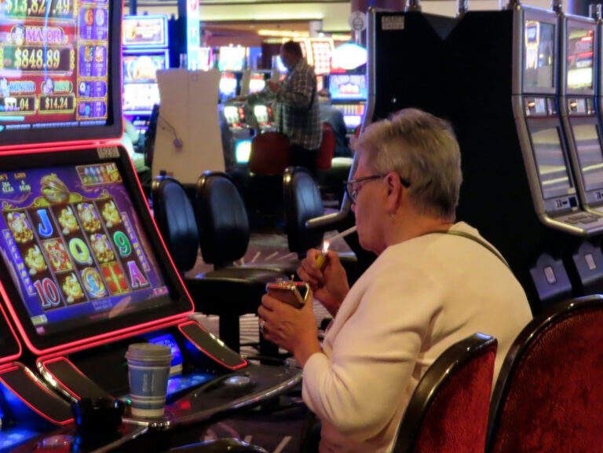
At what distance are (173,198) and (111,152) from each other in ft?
5.03

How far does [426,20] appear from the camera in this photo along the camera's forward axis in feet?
14.4

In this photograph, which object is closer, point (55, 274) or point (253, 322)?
point (55, 274)

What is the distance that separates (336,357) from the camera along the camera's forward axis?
160 centimetres

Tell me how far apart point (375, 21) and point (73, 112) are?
8.04 ft

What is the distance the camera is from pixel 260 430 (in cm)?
370

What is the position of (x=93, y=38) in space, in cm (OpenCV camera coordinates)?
(-49, -45, 224)

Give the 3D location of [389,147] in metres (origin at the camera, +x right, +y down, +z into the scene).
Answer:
(0.16, -0.15, 1.76)

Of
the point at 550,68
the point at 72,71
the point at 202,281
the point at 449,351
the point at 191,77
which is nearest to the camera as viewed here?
the point at 449,351

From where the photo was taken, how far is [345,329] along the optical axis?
163 cm

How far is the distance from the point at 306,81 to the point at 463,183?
3.98 m

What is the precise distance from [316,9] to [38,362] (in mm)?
18127

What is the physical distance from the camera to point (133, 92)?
35.5 ft

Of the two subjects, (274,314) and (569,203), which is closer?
(274,314)

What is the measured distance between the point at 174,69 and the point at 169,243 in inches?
189

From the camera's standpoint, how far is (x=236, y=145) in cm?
973

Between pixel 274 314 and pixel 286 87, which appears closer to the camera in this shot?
pixel 274 314

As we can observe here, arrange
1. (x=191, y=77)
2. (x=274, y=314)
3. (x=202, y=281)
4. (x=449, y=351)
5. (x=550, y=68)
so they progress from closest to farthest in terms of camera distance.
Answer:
(x=449, y=351)
(x=274, y=314)
(x=202, y=281)
(x=550, y=68)
(x=191, y=77)

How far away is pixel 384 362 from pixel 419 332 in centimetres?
8

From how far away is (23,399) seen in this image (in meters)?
1.72

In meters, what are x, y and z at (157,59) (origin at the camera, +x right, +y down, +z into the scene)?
(-1.62, -1.87, 10.62)

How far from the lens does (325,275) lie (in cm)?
219

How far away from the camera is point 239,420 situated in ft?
12.7
